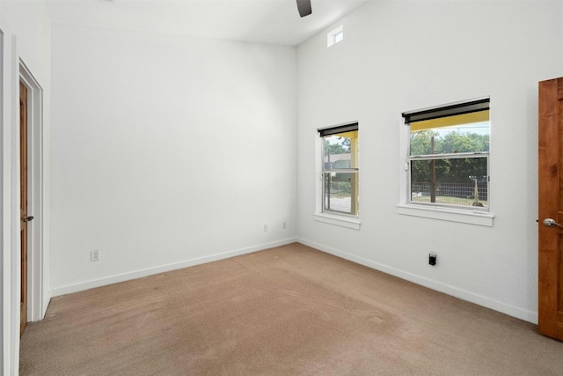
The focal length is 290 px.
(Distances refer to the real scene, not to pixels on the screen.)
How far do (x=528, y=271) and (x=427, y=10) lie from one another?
2706mm

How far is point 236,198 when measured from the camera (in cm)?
445

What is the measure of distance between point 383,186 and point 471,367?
2.10 meters

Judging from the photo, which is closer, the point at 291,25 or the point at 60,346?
the point at 60,346

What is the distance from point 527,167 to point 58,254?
4.64 meters

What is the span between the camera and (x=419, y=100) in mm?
3215

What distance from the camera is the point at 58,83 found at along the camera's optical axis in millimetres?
3137

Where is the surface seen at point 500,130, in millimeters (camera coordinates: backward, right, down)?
(-2615, 1943, -508)

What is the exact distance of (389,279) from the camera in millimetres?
3441

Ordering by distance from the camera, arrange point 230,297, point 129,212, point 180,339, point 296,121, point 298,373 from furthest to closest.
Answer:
point 296,121 → point 129,212 → point 230,297 → point 180,339 → point 298,373

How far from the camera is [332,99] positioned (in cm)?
432

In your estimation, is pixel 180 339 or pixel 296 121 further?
pixel 296 121

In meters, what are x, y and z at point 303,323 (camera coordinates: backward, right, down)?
(-2.51, 0.19, 1.16)

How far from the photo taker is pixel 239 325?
251cm

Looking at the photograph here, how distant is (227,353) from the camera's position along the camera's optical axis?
6.95 feet

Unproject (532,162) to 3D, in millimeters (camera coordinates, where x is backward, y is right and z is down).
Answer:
(-2436, 2079, -211)

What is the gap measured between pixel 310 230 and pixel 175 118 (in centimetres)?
267

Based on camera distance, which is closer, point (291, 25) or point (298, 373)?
point (298, 373)

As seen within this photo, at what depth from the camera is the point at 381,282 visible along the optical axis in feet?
11.1

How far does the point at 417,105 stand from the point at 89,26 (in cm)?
375

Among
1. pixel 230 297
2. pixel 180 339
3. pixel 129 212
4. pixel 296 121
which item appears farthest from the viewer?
pixel 296 121

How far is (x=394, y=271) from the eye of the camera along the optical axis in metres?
3.54

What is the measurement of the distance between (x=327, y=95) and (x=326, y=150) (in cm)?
85
